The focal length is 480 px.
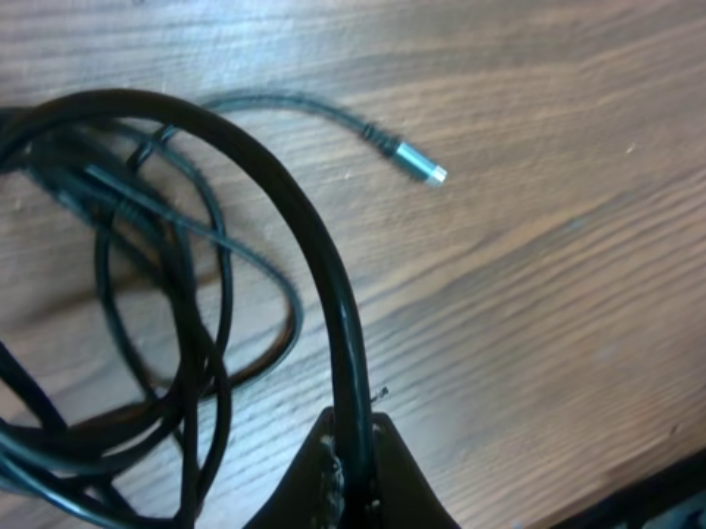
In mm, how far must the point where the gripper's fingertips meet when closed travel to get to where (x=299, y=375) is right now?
134

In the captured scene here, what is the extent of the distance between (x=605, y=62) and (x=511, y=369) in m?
0.166

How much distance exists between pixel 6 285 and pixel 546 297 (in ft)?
0.815

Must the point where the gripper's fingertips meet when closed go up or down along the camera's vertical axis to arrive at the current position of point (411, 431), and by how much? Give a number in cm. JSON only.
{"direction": "down", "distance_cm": 5.5}

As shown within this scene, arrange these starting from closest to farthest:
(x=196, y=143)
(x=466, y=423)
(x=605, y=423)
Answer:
(x=196, y=143) → (x=466, y=423) → (x=605, y=423)

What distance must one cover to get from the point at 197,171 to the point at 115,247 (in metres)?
0.044

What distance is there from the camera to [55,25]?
0.545 ft

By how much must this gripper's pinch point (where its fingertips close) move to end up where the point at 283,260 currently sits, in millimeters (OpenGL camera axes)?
(-32, 35, -115)

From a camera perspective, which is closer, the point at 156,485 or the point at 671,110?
the point at 156,485

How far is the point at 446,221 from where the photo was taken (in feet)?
0.752

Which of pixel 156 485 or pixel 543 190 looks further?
pixel 543 190

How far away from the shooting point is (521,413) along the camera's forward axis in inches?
10.75

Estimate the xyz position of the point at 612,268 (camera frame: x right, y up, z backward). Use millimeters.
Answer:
(148, -2, -268)

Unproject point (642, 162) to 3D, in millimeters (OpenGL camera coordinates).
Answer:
(158, 56, -256)

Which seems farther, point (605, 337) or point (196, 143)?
point (605, 337)

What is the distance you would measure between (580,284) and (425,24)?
6.33 inches

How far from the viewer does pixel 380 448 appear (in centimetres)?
7.4

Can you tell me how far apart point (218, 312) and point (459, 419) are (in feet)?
0.471

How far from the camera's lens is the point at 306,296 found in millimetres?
217

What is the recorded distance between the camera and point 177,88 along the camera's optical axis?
182 millimetres

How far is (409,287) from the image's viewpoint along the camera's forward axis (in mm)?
232

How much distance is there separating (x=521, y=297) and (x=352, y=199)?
0.359 feet

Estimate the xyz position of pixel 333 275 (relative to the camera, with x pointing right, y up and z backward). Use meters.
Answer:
(-0.003, -0.002, -0.085)

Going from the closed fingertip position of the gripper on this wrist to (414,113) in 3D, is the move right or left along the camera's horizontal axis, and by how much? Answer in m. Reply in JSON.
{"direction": "right", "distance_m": 0.026}

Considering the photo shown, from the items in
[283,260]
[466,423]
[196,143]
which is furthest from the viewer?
[466,423]

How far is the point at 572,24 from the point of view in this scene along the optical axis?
0.224 meters

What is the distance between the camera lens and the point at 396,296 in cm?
23.1
